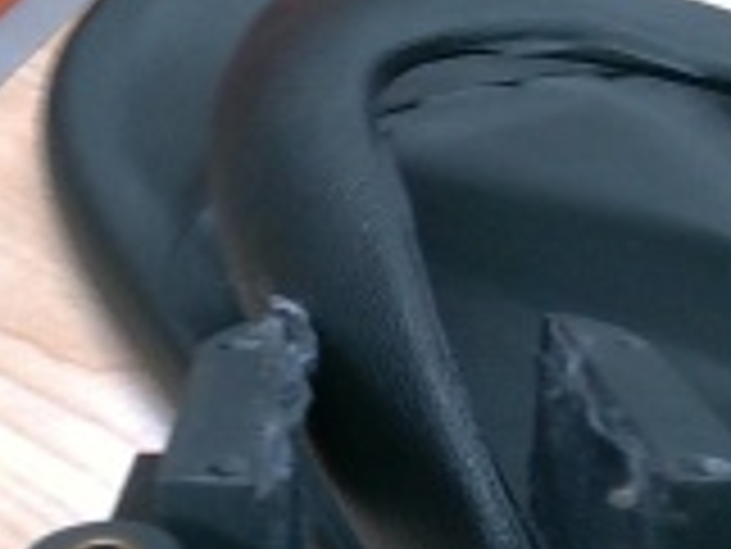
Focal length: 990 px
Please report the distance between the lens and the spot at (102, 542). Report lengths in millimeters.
approximately 68 millimeters
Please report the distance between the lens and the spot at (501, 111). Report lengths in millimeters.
approximately 176 millimeters
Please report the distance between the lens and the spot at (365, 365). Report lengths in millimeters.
approximately 96 millimeters
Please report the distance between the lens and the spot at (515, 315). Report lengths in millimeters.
approximately 162 millimeters
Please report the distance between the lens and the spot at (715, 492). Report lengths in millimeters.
approximately 71 millimeters
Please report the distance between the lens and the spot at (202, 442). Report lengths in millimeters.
approximately 76 millimeters
